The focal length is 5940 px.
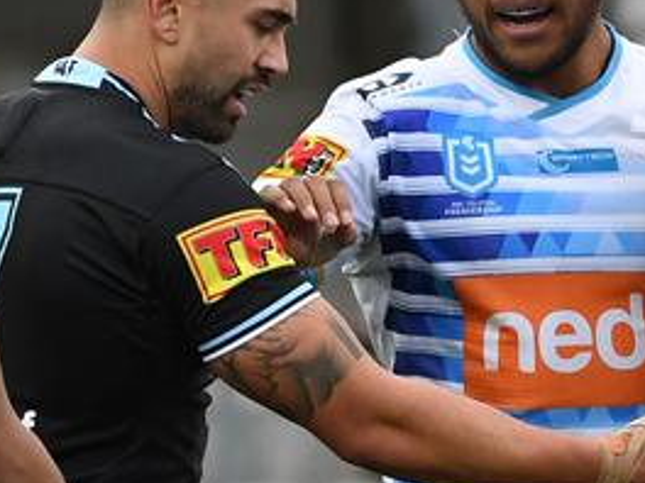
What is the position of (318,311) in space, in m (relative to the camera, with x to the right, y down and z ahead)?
(-0.01, 0.12, 10.21)

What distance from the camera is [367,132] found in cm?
1219

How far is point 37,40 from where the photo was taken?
134 ft

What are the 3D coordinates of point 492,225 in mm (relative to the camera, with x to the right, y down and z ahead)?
(341, -32, 11926)

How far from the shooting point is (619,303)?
11.8 metres

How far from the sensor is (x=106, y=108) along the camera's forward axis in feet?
35.1

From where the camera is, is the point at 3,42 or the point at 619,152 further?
the point at 3,42

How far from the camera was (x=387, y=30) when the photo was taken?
1518 inches

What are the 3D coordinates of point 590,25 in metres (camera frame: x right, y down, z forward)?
(0.55, -0.44, 12.19)

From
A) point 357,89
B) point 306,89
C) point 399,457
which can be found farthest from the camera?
point 306,89

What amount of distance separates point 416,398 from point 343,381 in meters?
0.16

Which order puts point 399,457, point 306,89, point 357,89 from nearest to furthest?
1. point 399,457
2. point 357,89
3. point 306,89

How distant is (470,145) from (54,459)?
1.92 meters

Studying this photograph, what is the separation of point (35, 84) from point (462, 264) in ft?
4.35

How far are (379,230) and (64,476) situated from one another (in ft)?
6.20

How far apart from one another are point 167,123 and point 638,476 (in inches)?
49.5

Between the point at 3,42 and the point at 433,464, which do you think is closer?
the point at 433,464

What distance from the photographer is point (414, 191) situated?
1207 centimetres

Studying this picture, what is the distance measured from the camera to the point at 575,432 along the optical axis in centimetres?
1152

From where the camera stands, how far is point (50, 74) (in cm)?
1098

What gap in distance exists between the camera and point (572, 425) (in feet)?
38.7

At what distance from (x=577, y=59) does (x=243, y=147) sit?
23858 mm

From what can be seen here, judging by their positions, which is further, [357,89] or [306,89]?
[306,89]
